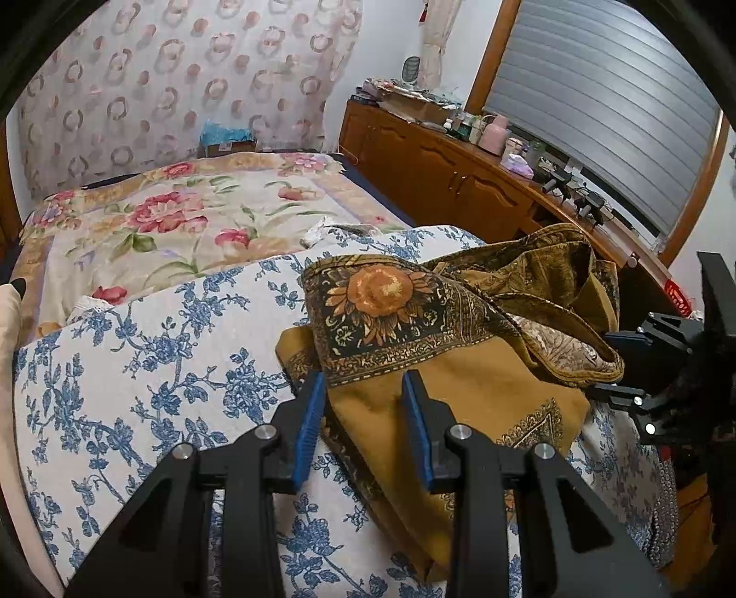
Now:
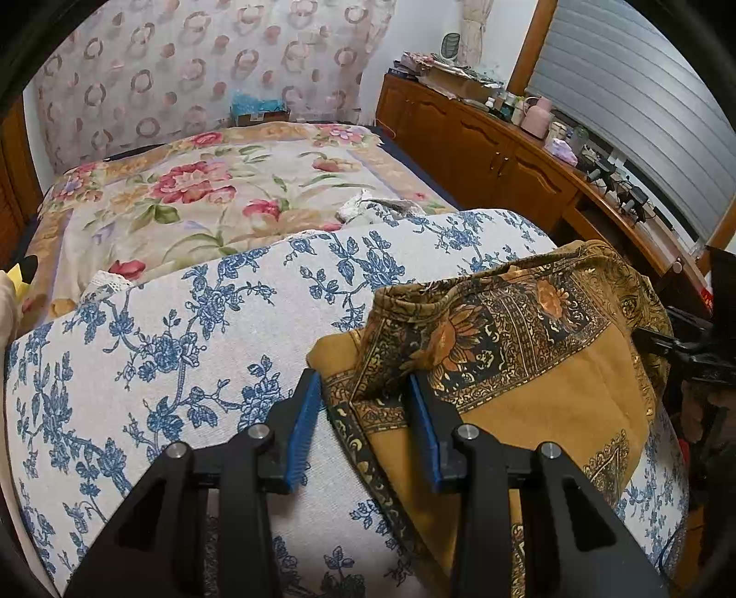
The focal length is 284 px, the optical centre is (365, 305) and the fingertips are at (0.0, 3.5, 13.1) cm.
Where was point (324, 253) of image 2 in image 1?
[287, 271]
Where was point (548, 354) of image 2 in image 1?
[481, 328]
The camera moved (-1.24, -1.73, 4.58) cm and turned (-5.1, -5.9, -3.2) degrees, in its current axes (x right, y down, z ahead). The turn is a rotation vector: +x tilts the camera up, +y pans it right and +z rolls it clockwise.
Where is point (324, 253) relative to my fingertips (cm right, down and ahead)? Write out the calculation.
In image 1: (287, 271)
Lens distortion: too large to triangulate
Depth ≈ 19.0 cm
Right of the camera = (x − centre x) × depth ÷ focal length = (324 − 365) × 19.0 ÷ 284 = -2.7 cm
Down from the camera = (y − centre y) × depth ÷ focal length = (253 − 305) × 19.0 ÷ 284 = -3.5 cm
Offset = (right, down, depth) − fingertips = (-2.7, -3.5, 19.0) − (0.0, 3.5, 13.1) = (-2.7, -7.0, 5.9) cm
Would the fingertips close on that exact spot? no
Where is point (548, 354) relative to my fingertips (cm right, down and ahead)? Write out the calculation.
In image 1: (481, 328)
Lens distortion: too large to triangulate
Depth ≈ 13.6 cm
Right of the camera ≈ 10.4 cm
Down from the camera ≈ 2.8 cm
Offset = (right, down, depth) − fingertips = (10.4, 2.8, 13.6) − (0.0, 3.5, 13.1) = (10.4, -0.7, 0.5) cm
Would the fingertips close on that exact spot? no
